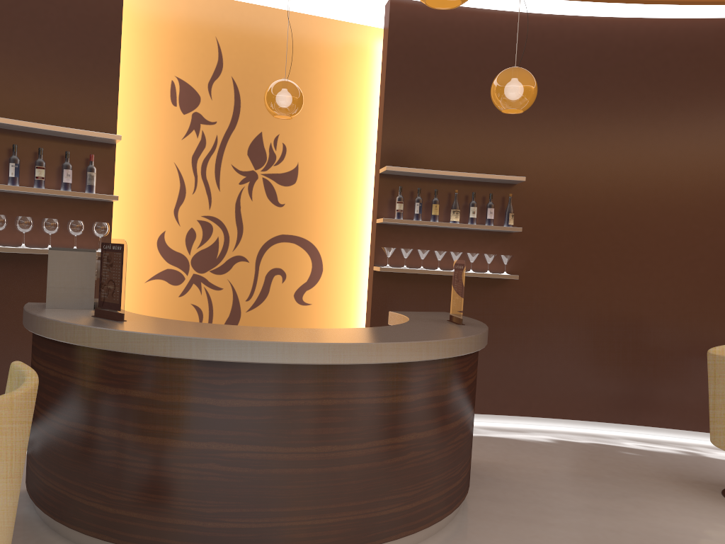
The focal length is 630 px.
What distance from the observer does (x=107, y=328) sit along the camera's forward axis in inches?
114

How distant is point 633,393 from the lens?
5.75 m

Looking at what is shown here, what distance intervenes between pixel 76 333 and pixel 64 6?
2.90m

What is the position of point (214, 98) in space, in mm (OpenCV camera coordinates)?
(-1373, -1616, 5838)

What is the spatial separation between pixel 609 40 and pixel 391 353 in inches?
167

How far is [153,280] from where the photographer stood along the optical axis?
18.8 ft

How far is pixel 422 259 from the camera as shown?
5579 mm

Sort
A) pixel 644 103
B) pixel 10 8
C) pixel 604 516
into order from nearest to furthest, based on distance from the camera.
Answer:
pixel 604 516 → pixel 10 8 → pixel 644 103

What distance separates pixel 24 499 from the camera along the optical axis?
357cm

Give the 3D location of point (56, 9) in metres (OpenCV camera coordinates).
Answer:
(-2.23, -1.92, 4.59)

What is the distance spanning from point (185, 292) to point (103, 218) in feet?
3.99

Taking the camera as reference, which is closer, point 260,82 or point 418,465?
point 418,465

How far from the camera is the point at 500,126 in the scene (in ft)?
18.8

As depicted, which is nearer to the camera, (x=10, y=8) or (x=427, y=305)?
(x=10, y=8)

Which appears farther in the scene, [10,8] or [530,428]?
[530,428]

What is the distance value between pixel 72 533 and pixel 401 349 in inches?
73.5

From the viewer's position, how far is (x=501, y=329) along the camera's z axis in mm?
5801

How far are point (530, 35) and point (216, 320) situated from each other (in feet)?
12.9

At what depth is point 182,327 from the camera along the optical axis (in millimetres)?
3077

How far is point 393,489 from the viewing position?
313cm

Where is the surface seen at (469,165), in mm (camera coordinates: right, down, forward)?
(979, -973, 5731)

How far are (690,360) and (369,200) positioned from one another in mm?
3345

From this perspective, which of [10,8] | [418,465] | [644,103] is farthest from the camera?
[644,103]
